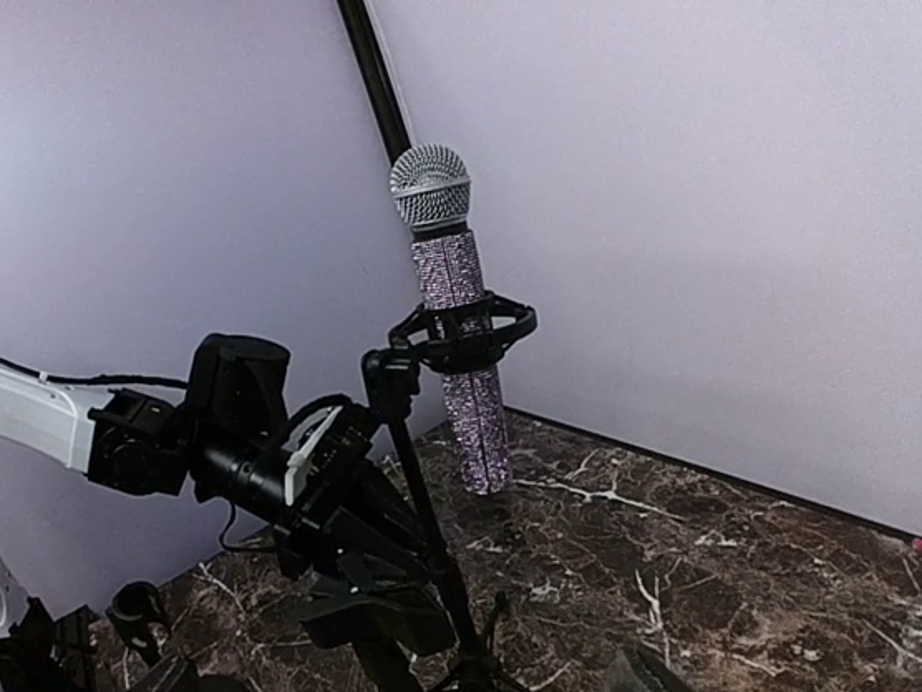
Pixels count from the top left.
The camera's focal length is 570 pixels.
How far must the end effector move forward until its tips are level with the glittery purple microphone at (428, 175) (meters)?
0.284 m
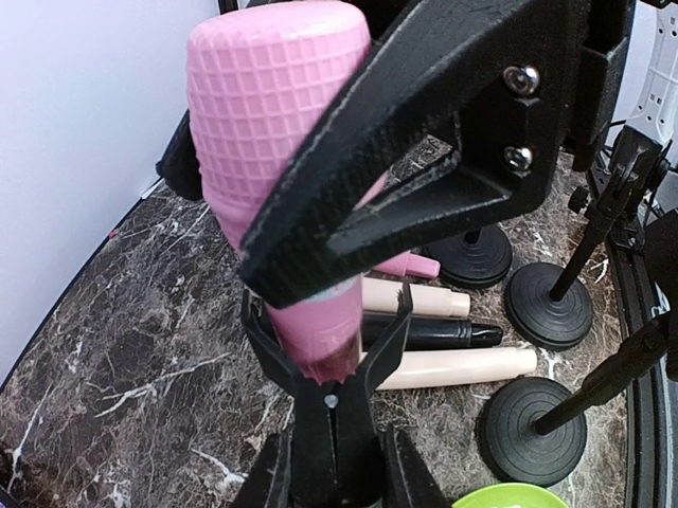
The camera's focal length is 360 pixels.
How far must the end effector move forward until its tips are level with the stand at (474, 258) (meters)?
0.294 m
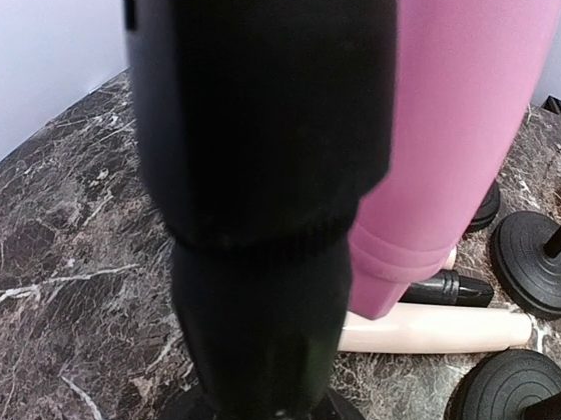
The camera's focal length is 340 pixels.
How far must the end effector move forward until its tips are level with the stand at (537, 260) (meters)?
0.116 m
